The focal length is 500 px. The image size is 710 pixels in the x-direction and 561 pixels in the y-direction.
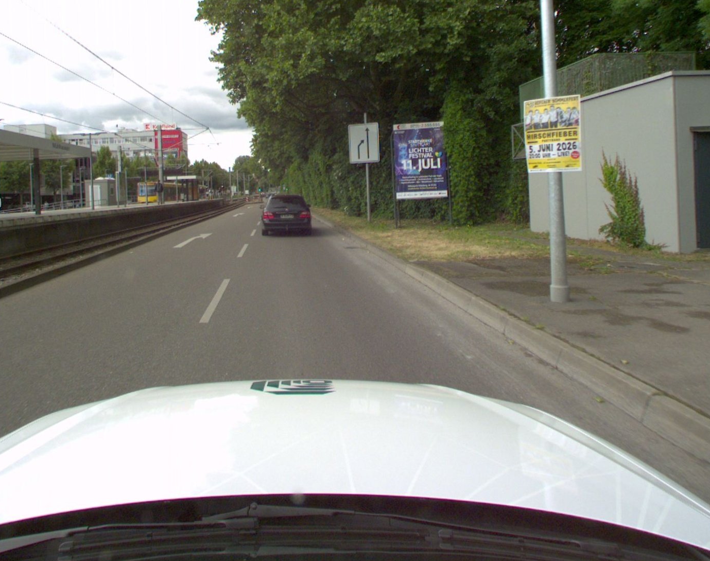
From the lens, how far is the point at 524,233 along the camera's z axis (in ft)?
48.8

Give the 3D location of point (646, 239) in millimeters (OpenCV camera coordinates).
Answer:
(5854, -912, 11207)

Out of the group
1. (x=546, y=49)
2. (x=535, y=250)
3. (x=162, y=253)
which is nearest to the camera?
(x=546, y=49)

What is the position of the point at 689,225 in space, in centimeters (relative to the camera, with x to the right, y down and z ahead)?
(622, -112, 1044)

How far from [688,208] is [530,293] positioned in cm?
578

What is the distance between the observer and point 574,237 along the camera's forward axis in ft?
43.7

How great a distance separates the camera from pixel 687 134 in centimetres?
1017

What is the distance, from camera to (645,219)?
36.7 feet

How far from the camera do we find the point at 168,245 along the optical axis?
1415 centimetres

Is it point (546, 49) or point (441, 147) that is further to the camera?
point (441, 147)

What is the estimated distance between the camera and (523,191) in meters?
17.1

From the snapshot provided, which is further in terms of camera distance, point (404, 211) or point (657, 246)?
point (404, 211)

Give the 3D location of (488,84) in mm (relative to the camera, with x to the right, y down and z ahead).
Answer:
(4524, -6637, 17102)

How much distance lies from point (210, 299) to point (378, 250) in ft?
18.2

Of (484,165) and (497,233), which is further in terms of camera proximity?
(484,165)

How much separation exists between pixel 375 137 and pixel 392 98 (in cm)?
240

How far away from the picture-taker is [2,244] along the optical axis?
14.2m

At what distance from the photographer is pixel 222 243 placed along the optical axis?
14.8 m

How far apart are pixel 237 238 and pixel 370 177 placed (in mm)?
8902

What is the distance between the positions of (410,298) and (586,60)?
940cm

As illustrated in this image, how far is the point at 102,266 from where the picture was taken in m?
10.2

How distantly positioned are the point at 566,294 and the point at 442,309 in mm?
1400

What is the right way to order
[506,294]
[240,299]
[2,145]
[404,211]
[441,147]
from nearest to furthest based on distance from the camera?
1. [506,294]
2. [240,299]
3. [2,145]
4. [441,147]
5. [404,211]
